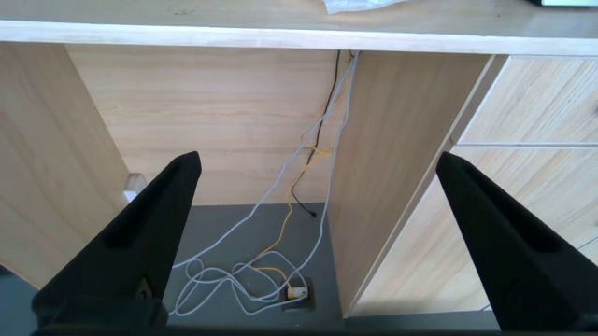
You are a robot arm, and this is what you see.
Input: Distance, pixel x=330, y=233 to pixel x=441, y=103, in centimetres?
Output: Roughly 89.0 cm.
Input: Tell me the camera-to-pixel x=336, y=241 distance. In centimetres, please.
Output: Roughly 114.5 cm from the viewpoint.
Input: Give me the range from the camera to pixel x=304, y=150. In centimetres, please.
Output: Its depth is about 111.8 cm.
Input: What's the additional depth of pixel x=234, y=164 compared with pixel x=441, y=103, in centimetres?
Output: By about 72.0 cm.
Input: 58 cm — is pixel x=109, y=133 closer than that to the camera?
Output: No
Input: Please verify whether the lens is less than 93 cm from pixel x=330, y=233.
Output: No
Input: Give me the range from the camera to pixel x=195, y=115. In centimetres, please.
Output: That's 99.0 cm.
